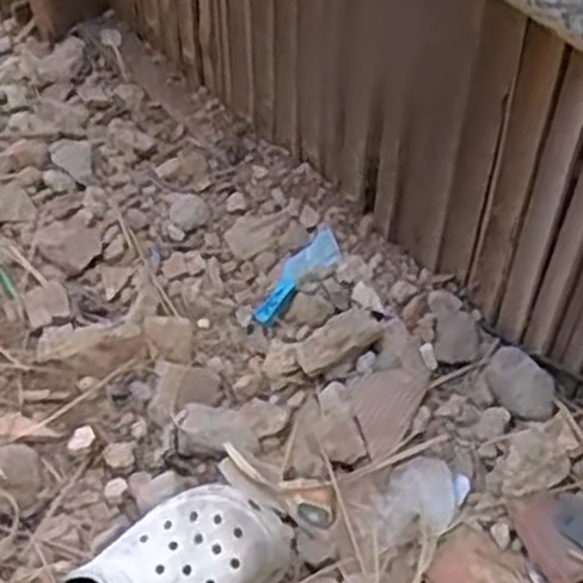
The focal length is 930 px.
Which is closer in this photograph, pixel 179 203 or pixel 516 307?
pixel 516 307

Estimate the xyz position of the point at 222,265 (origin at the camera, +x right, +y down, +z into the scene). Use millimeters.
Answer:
(-71, -27, 965)

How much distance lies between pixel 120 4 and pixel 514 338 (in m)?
0.666

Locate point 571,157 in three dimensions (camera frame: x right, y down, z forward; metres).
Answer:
(0.219, -0.105, 0.727)

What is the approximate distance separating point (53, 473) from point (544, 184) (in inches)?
19.72

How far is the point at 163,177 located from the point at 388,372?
35.3 cm

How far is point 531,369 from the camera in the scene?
2.711 feet

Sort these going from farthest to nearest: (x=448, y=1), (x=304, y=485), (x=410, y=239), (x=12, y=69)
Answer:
(x=12, y=69), (x=410, y=239), (x=304, y=485), (x=448, y=1)

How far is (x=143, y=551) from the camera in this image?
27.88 inches

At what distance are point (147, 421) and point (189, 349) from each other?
78mm

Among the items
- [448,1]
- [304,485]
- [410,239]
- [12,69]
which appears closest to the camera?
[448,1]

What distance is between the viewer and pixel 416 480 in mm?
806

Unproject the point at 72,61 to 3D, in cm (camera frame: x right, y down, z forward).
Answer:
(-26.5, -27.9, 112.9)

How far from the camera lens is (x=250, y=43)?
1.013m

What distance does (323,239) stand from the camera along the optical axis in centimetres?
95.6

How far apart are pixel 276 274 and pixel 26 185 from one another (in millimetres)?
301

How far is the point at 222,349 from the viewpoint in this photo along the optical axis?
90.6 centimetres

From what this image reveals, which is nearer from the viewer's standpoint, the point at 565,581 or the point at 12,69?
the point at 565,581

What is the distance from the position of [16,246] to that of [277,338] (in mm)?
304

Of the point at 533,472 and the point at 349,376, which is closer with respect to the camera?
the point at 533,472

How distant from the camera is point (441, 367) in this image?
86.3 centimetres

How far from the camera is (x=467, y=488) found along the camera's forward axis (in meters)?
0.807

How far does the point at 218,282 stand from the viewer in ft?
3.136
